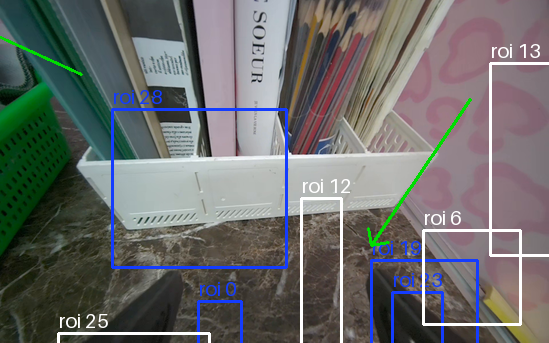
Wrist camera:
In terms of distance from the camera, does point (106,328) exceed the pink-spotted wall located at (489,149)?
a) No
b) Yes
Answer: a
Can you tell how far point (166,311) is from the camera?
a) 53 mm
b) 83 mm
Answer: b
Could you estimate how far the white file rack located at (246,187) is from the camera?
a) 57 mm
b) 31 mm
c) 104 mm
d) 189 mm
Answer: d
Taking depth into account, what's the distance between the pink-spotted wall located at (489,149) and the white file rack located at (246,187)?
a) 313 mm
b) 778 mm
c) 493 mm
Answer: a
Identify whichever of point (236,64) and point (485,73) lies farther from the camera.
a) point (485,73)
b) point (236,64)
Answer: a
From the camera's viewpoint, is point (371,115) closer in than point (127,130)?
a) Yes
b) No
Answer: b
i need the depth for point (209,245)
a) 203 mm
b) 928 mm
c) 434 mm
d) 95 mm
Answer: a
